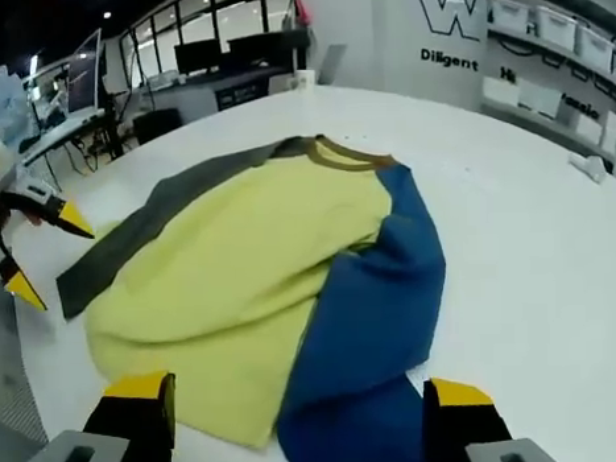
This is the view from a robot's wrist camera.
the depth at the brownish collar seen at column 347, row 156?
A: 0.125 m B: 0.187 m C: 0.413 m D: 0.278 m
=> C
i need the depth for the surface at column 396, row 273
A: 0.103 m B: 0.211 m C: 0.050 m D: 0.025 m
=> B
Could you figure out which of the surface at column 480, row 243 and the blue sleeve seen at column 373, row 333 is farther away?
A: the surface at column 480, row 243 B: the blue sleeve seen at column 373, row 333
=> A
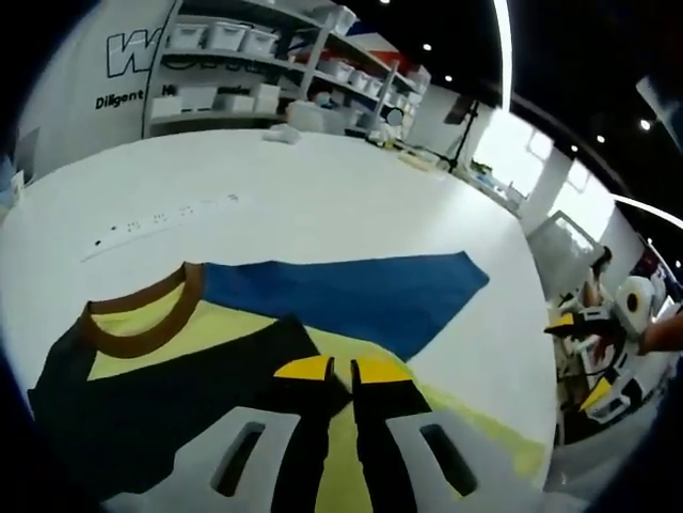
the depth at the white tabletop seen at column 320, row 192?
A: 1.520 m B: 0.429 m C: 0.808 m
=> B
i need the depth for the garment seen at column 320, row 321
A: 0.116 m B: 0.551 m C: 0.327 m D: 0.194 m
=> D
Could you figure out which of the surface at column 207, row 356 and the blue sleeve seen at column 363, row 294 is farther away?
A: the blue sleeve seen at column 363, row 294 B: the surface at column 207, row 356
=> A
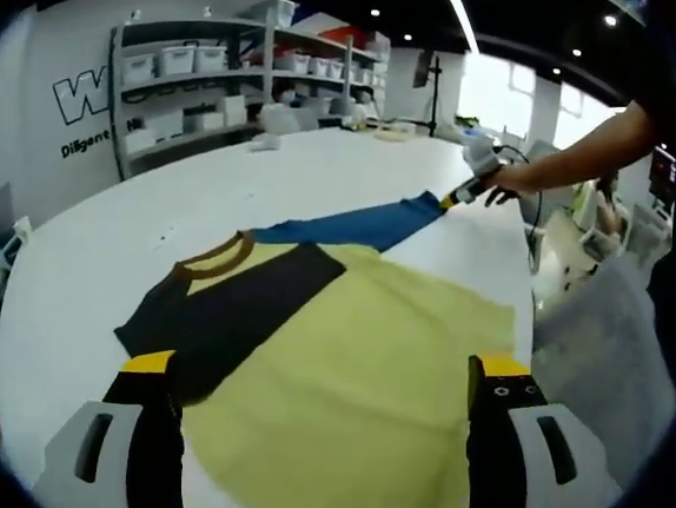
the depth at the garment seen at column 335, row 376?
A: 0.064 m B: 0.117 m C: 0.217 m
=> C
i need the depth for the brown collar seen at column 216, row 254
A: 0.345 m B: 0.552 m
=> A
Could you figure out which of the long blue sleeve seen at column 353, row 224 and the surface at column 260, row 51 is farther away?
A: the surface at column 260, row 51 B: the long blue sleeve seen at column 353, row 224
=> A
